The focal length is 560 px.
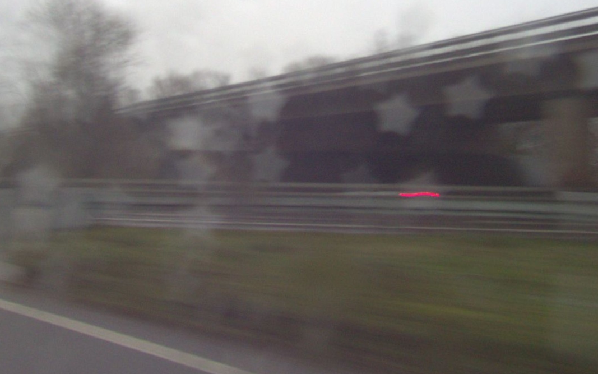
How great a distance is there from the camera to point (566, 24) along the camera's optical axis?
74.4 ft

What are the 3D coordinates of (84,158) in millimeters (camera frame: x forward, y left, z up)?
(42316, 16842, 2150)

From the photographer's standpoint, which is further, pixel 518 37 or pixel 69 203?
pixel 518 37

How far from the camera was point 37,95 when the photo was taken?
40980 millimetres

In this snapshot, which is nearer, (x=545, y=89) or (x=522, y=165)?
(x=545, y=89)

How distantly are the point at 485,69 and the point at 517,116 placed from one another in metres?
26.2

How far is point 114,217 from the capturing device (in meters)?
10.8

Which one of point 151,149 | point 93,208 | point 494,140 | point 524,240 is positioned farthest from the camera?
point 494,140

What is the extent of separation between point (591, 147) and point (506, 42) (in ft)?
18.0

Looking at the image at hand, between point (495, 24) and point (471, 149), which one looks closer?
point (495, 24)

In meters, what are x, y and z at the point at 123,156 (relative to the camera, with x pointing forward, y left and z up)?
(43.62, 14.15, 2.36)

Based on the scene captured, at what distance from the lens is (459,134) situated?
47.7 meters

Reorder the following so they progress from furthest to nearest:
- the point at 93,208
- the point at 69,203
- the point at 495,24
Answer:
1. the point at 495,24
2. the point at 93,208
3. the point at 69,203

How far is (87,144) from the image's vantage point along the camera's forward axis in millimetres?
40826

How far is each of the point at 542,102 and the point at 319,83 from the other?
47.0 ft

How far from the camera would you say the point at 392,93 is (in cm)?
3149

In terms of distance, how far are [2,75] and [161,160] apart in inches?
699

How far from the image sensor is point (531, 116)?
51021 mm

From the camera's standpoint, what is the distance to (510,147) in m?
47.0

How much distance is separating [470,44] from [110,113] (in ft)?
97.1

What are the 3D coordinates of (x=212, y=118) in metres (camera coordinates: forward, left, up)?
(44.67, 7.12, 5.39)

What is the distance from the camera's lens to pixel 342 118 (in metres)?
47.1

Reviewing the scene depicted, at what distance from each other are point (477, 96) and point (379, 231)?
87.3 feet
